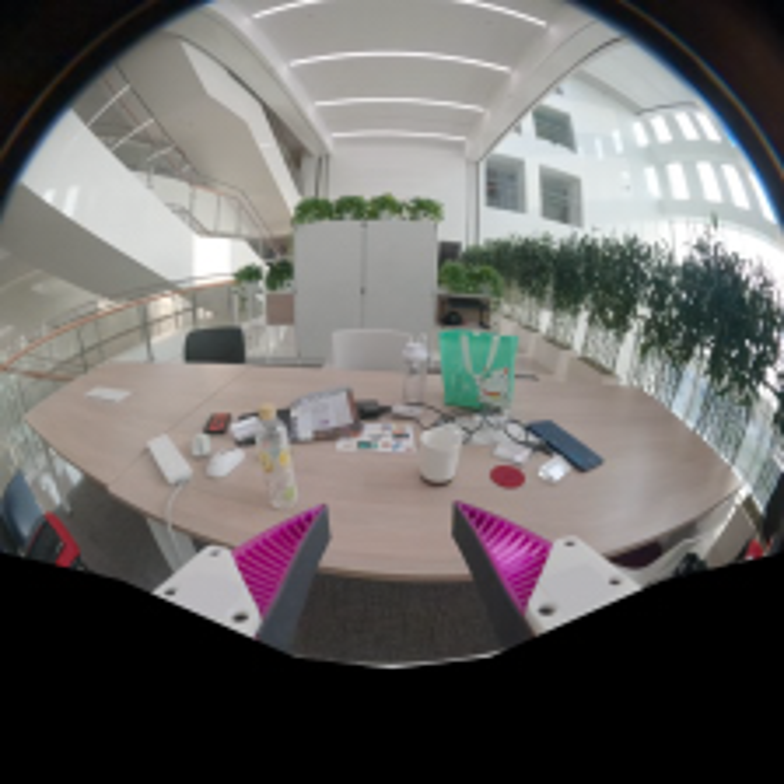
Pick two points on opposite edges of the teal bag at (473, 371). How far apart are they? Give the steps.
True span ≈ 23.9 cm
Endpoints: (442, 371), (512, 371)
Apparent span = 512 - 442 = 70 px
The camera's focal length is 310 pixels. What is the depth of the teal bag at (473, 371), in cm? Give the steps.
Depth = focal length * true span / apparent span = 310 * 23.9 / 70 = 105.8 cm
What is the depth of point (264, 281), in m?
3.392
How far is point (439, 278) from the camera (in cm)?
325.8
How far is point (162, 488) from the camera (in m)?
0.561
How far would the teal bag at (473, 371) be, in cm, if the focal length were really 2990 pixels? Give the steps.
Depth = focal length * true span / apparent span = 2990 * 23.9 / 70 = 1020.9 cm
